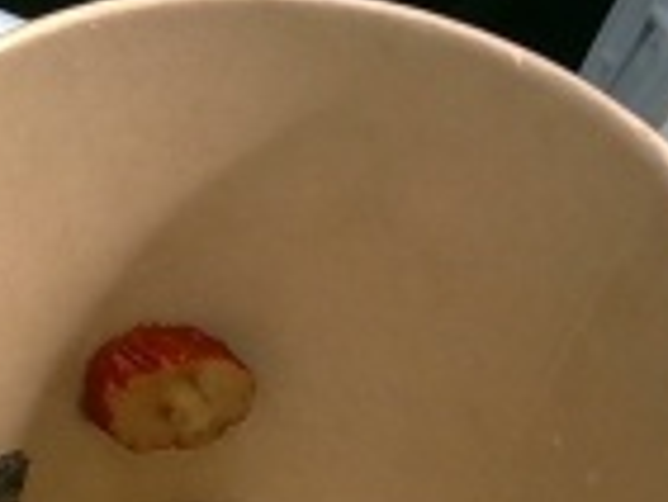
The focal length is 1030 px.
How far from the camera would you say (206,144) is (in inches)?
4.24

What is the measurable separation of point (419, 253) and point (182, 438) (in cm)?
4.6

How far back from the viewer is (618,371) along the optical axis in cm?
9.3

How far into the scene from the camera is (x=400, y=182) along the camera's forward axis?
0.109 meters

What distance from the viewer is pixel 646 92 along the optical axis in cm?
20.6

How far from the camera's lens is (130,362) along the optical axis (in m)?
0.126

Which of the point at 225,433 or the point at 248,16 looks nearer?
the point at 248,16

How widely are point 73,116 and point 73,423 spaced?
5.2 centimetres

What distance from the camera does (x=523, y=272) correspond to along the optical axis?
102 mm

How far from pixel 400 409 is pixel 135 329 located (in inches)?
1.37

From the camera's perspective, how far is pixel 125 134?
0.332 feet

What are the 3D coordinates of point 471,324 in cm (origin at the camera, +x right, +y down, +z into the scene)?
(1.4, 0.8, 11.2)

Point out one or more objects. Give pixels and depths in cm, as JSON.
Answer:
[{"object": "red strawberry slice", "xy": [168, 385], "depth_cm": 12.9}, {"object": "brown paper cup", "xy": [286, 414], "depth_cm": 14.6}]

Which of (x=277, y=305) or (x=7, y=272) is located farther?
(x=277, y=305)

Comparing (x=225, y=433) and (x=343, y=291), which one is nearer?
(x=343, y=291)

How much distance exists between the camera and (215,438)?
0.487 feet

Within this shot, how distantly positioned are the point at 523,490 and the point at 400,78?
43 mm

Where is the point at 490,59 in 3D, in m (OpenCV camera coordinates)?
(0.013, -0.017, 0.096)
